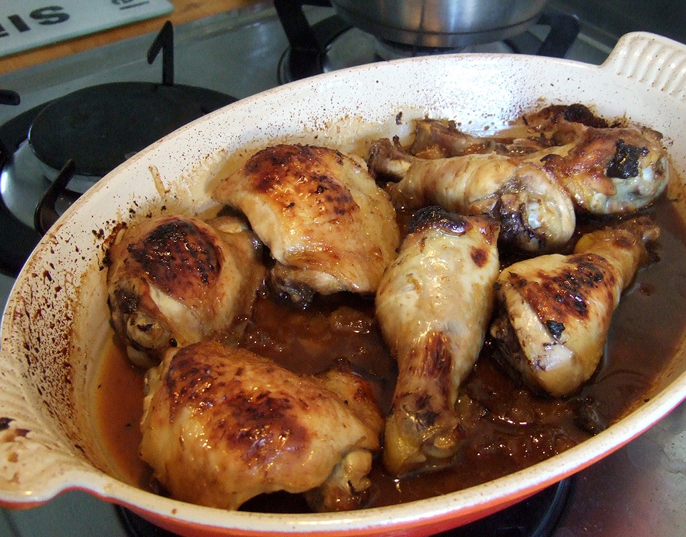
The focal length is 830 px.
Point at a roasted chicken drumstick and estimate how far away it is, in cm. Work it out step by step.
Location: (434, 330)
Endpoints: (413, 470), (452, 215)
Apparent size = sqrt((452 - 413)^2 + (470 - 215)^2) = 258 px
Physical size: about 10.0 cm
Depth = focal length * physical size / apparent size = 830 * 10.0 / 258 = 32.2 cm
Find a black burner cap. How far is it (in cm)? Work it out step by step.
Location: (115, 123)
Endpoints: (31, 145), (233, 98)
Apparent size = sqrt((233 - 31)^2 + (145 - 98)^2) = 207 px
Physical size: about 11.0 cm
Depth = focal length * physical size / apparent size = 830 * 11.0 / 207 = 44.1 cm
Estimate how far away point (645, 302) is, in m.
0.350
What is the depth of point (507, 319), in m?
0.317
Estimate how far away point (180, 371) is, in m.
0.294
